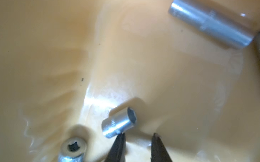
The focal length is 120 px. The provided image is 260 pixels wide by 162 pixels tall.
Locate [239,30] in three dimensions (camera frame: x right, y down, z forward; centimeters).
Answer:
(5.8, -2.5, 5.8)

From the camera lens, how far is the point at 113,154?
2.98 inches

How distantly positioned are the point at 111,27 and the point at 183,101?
0.226ft

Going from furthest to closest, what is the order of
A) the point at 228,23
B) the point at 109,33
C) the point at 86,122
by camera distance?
the point at 86,122, the point at 109,33, the point at 228,23

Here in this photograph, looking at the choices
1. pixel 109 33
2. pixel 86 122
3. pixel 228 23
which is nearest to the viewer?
pixel 228 23

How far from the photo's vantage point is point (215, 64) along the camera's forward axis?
7.3 cm

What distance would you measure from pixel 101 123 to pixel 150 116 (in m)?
0.04

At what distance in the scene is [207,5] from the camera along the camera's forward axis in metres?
0.06

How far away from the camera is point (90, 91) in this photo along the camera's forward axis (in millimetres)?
98

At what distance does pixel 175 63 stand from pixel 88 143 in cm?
9.8

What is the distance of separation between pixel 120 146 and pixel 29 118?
0.189 feet

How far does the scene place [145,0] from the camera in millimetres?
71

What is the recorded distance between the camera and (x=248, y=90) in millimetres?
73

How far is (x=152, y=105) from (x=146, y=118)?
1.1cm

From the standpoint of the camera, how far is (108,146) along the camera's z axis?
0.358ft

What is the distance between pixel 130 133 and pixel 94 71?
5.5 cm

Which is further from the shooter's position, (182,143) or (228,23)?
(182,143)

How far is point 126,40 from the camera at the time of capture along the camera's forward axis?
0.08 m

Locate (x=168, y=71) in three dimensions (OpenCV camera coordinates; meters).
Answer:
(0.027, -0.006, 0.081)

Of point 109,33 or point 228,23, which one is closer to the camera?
point 228,23

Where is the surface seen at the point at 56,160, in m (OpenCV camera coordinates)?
(-0.062, 0.063, 0.112)

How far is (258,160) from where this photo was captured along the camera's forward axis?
8.0 cm
